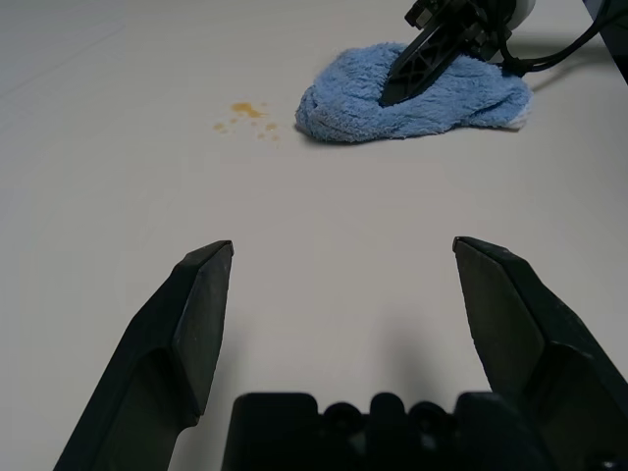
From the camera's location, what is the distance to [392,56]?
0.289m

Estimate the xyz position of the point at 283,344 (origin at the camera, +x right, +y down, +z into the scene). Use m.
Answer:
(-0.014, 0.048, 0.173)

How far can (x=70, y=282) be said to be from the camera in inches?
8.19

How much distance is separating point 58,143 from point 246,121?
0.524 feet

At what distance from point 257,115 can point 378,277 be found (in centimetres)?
20.4

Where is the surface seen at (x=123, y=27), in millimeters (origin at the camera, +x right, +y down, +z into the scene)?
(-281, -309, 561)

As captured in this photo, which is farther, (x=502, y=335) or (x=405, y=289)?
(x=405, y=289)

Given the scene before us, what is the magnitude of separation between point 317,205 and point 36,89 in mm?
371

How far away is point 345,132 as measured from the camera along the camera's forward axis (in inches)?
11.21

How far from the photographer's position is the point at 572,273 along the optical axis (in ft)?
0.625

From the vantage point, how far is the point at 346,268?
203mm

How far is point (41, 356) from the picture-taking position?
0.175m

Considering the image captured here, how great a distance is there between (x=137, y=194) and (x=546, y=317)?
254mm

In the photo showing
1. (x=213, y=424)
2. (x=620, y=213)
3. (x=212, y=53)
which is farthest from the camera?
(x=212, y=53)

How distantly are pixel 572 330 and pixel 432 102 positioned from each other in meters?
0.245

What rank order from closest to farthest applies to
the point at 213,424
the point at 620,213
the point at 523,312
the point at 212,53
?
the point at 523,312, the point at 213,424, the point at 620,213, the point at 212,53

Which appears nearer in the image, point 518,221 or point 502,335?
point 502,335

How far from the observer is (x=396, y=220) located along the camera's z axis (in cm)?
22.8

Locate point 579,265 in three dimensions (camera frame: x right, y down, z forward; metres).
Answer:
(0.134, 0.014, 0.194)

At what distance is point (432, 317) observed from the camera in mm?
178

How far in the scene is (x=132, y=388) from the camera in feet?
0.229

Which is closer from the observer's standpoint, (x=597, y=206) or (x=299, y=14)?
(x=597, y=206)

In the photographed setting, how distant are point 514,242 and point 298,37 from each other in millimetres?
383
